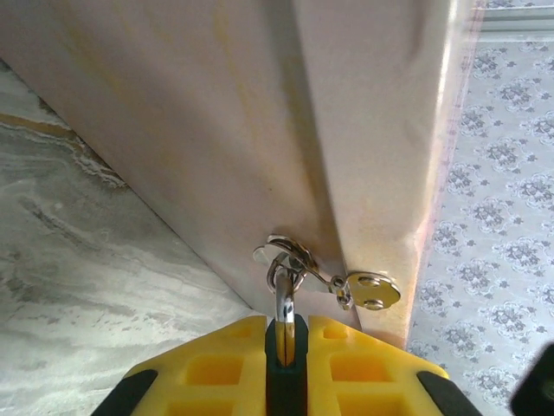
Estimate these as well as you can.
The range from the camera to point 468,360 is 22.7 in.
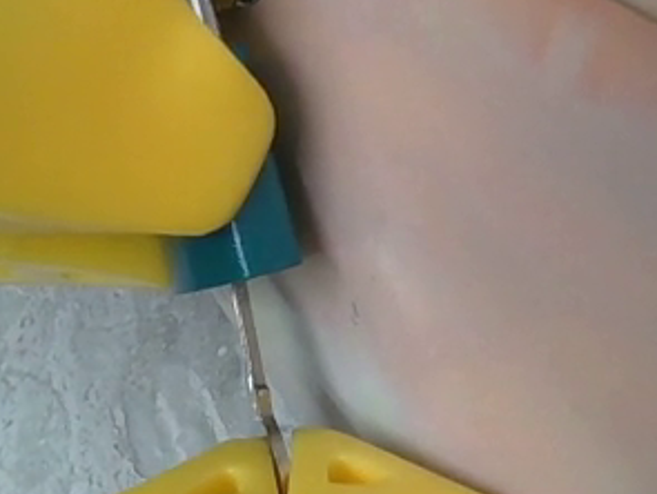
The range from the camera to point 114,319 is 9.0 in.
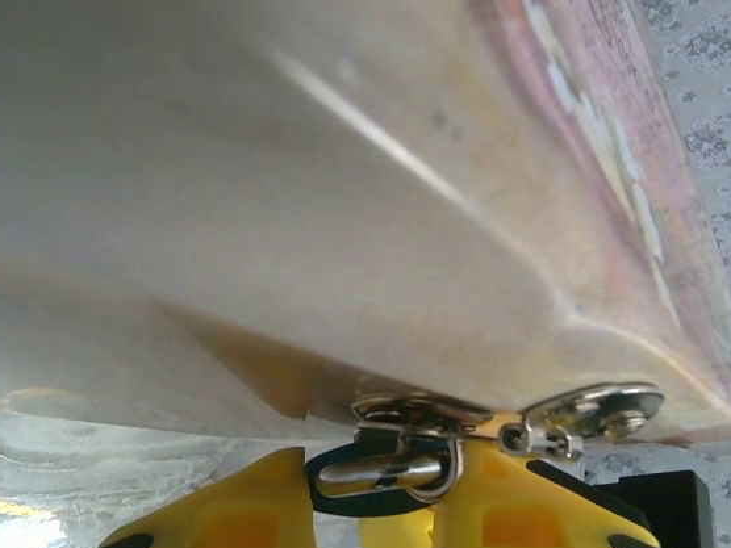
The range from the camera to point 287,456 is 3.3 in.
